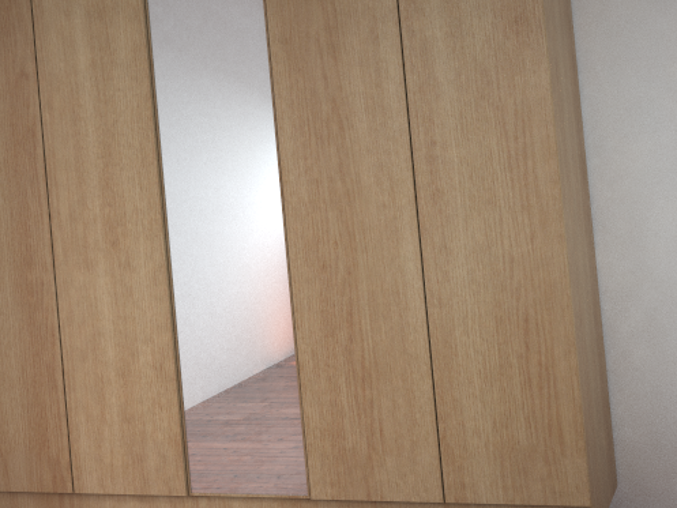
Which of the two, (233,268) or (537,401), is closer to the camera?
(537,401)

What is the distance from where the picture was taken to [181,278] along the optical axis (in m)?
3.98

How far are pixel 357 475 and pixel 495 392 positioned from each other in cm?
53

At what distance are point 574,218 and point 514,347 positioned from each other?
17.6 inches

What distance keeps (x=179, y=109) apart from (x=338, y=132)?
0.57 metres

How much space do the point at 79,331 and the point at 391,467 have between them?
1172mm

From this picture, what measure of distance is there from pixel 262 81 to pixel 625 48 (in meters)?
1.23

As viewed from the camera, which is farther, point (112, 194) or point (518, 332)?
point (112, 194)

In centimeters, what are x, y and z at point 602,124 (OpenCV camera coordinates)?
(89, -44, 404)

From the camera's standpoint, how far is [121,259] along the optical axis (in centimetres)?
403

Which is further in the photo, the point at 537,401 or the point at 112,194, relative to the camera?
the point at 112,194

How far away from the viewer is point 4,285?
4.20 meters

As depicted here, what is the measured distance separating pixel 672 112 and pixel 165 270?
176 centimetres

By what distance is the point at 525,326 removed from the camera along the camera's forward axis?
360cm

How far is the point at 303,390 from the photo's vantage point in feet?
12.7

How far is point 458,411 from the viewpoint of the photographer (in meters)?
3.70

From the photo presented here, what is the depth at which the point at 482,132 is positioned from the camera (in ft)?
11.7

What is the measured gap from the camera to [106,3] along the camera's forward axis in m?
3.94

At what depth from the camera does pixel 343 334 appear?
149 inches

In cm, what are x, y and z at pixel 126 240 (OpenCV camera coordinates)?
(-72, -5, 402)

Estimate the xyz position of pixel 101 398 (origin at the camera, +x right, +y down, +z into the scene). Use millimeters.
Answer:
(-814, 490, 4115)
